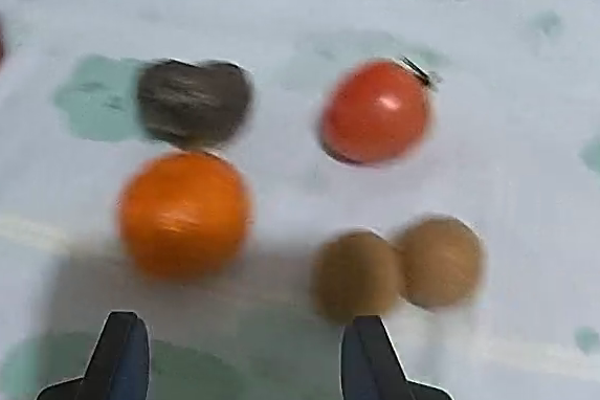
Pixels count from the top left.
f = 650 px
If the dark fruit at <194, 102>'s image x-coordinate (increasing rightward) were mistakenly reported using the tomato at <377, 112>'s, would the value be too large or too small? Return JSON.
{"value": "too large"}

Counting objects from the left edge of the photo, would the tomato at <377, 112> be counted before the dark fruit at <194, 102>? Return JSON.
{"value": "no"}

